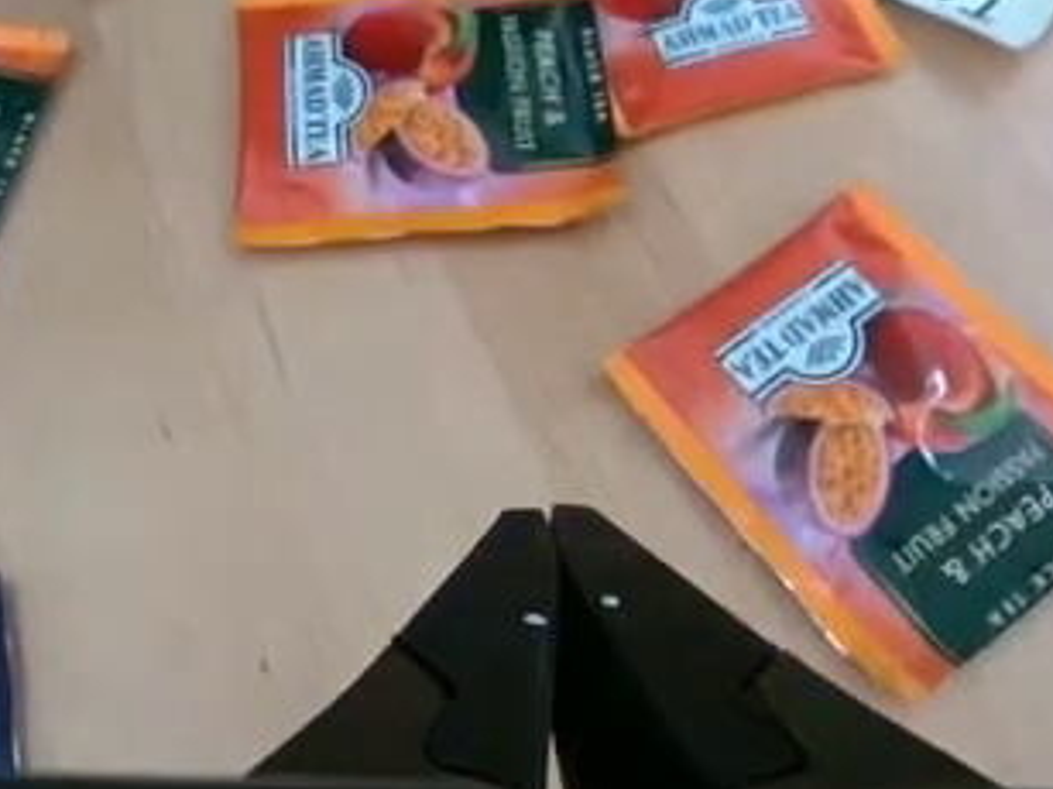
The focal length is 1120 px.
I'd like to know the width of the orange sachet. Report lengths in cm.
7.4 cm.
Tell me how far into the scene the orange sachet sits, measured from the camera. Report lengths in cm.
19.2 cm.
